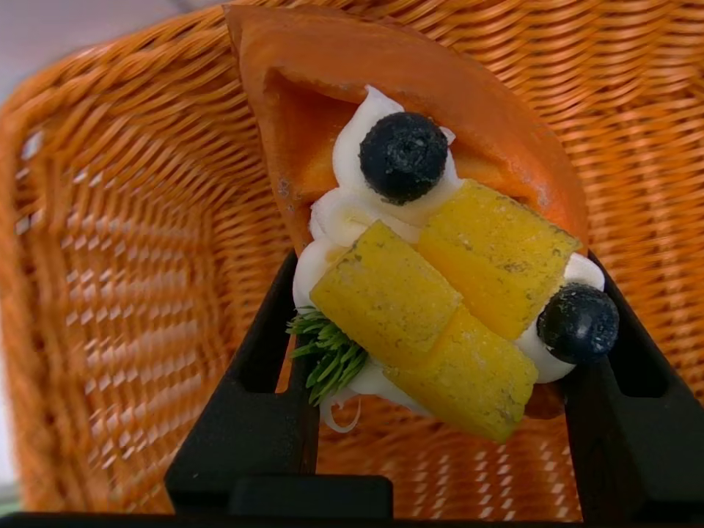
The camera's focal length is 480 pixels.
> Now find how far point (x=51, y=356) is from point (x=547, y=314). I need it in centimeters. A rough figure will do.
17 cm.
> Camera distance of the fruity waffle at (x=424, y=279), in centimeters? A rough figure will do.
8 cm.
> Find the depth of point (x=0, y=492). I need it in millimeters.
276 mm.
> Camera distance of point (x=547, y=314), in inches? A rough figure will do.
3 in.
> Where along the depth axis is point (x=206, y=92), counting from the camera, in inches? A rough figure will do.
7 in.
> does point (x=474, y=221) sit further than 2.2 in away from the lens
Yes.
